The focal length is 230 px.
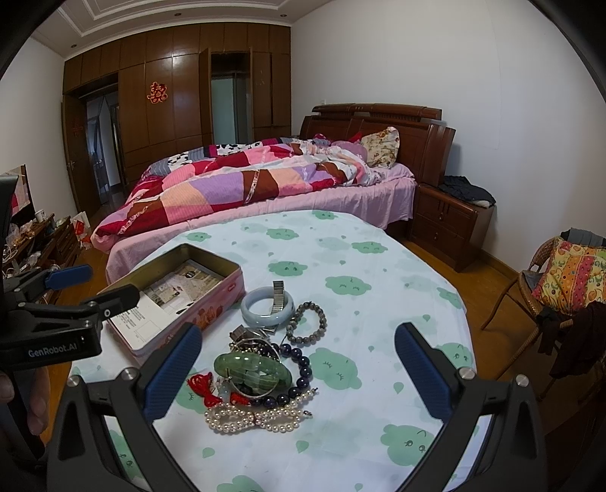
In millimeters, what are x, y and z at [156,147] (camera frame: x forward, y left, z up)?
(2561, 1950, 1566)

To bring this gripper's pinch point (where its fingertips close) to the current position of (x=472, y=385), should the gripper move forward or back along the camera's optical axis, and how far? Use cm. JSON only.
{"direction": "back", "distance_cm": 7.7}

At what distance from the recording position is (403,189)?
143.1cm

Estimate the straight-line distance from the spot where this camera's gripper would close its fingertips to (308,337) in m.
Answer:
0.15

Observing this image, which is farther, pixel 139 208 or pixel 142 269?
pixel 139 208

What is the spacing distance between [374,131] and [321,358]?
2061 millimetres

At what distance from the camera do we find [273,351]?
240 millimetres

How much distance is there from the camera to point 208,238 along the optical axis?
0.48 m

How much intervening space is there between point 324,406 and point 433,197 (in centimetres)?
158.5

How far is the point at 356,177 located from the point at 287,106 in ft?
8.94

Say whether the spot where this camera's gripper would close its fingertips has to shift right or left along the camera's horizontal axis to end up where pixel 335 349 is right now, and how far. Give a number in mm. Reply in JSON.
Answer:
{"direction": "right", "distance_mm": 45}

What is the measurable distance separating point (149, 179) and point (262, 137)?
7.593ft

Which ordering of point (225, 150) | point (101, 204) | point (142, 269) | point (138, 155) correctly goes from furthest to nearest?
point (101, 204) → point (138, 155) → point (225, 150) → point (142, 269)

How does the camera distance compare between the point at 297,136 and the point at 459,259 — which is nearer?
the point at 459,259

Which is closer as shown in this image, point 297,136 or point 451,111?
point 451,111

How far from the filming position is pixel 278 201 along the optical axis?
1.11m

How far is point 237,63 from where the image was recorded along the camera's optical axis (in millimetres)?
2679

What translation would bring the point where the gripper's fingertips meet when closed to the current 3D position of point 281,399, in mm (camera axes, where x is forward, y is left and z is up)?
(69, 15, -102)

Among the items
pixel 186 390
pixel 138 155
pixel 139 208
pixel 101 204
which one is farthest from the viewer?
pixel 101 204

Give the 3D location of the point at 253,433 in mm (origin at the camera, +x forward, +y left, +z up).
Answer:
(170, 40, -164)

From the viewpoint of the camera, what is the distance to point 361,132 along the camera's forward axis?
186.6 cm

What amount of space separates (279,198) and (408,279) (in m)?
0.90

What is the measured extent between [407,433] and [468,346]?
149mm

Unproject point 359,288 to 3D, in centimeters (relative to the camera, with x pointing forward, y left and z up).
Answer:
(34.7, -9.8, -4.7)

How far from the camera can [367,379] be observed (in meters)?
0.22

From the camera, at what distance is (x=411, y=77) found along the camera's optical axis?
4.545 ft

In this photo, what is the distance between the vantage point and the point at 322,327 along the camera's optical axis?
285mm
